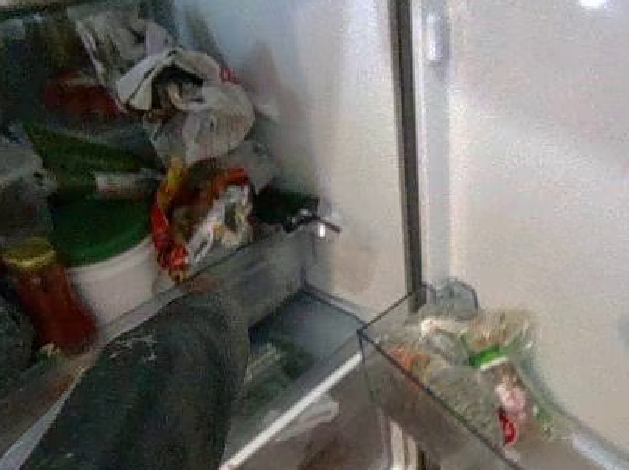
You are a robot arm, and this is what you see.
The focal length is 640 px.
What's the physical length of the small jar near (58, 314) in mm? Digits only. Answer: 106
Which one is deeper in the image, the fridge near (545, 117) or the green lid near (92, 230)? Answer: green lid
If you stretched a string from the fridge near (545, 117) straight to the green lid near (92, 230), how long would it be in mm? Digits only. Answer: 402
